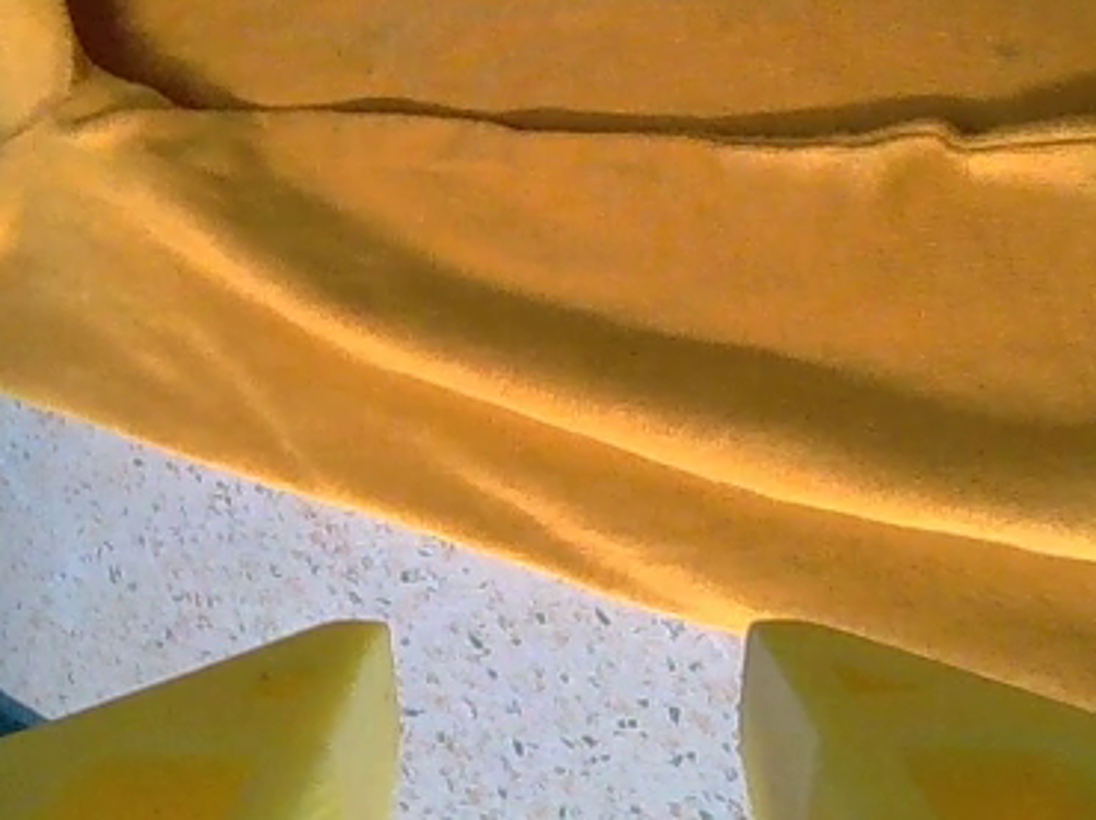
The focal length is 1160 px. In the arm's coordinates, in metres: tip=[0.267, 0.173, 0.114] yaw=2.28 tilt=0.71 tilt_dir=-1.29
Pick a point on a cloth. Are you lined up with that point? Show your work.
Cloth: at (727, 72)
Going straight down, the gripper lands at: (987, 375)
Error right in the picture ≈ -0.044 m
Error up in the picture ≈ 0.044 m
Picture right, in the arm's axes = (cos(yaw), sin(yaw)) = (cos(2.28), sin(2.28)) = (-0.651, 0.759)
Picture up, in the arm's axes = (-sin(yaw), cos(yaw)) = (-0.759, -0.651)
Move = error right × picture right + error up × picture up = -0.044 × (-0.651, 0.759) + 0.044 × (-0.759, -0.651) = (-0.005, -0.062) m
New position = tip + move = (0.267, 0.173) + (-0.005, -0.062) = (0.262, 0.111) m
Length of the move = √((-0.005)² + (-0.062)²) = 0.062 m
Lined up (within 0.02 m)? 0.062 ≥ 0.02, so no
